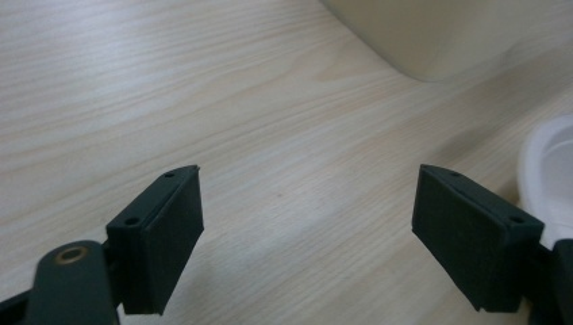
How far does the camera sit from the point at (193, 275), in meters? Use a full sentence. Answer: The camera is separated from the point at (193, 275) by 0.117 meters.
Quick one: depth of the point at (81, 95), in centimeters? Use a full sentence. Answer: The point at (81, 95) lies at roughly 15.5 centimeters from the camera.
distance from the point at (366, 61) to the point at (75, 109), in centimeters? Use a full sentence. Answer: The segment joining the point at (366, 61) and the point at (75, 109) has a length of 18.3 centimeters.
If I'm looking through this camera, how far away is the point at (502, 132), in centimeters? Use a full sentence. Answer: Looking through the camera, the point at (502, 132) is about 19.3 centimeters away.
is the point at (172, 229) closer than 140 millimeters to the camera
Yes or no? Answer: Yes.
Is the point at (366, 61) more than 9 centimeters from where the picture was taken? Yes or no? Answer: Yes.
